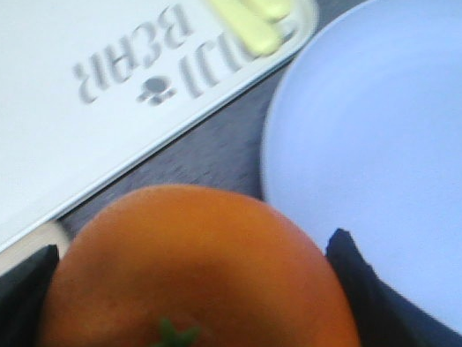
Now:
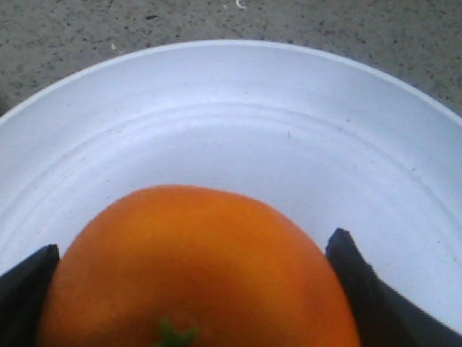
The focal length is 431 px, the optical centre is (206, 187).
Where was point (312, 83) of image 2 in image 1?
out of view
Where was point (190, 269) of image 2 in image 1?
moved
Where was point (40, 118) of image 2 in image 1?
[356, 16]
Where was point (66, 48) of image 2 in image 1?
out of view
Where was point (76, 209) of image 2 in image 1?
[363, 84]
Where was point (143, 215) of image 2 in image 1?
moved
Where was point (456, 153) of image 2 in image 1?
out of view
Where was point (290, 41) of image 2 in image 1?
out of view
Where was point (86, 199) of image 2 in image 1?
[370, 79]
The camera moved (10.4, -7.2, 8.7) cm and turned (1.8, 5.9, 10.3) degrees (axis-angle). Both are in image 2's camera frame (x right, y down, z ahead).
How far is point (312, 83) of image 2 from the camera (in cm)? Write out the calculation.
In image 1: out of view, so can't triangulate
Depth ≈ 17.8 cm
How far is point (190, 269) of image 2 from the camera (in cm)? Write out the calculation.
In image 1: it moved, so can't triangulate
Depth ≈ 8.1 cm
